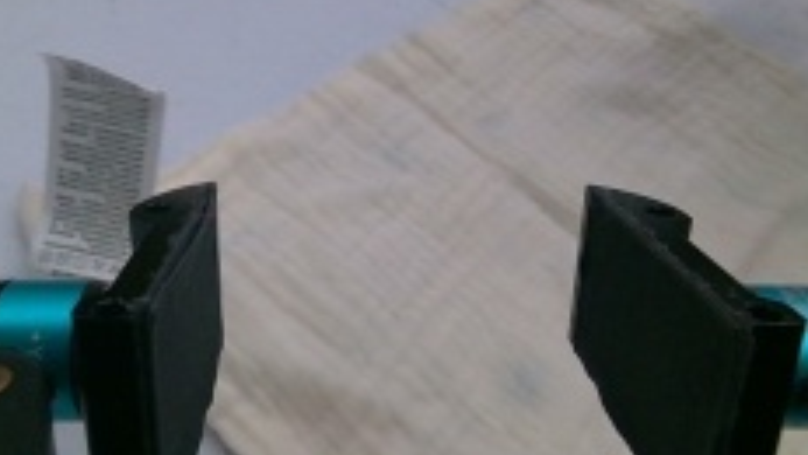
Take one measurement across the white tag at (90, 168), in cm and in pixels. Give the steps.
Actual span ≈ 2.9 cm
Edge pixels: (48, 166), (156, 172)
Apparent span = sqrt((156 - 48)^2 + (172 - 166)^2) = 108 px
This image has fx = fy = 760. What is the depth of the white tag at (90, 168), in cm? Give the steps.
Distance from the camera = focal length * actual span / apparent span = 760 * 2.9 / 108 = 20.4 cm
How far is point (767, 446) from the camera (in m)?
0.073
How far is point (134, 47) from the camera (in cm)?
27.6
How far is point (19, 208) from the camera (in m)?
0.227
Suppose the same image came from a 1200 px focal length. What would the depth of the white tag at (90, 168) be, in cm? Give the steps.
Distance from the camera = focal length * actual span / apparent span = 1200 * 2.9 / 108 = 32.2 cm
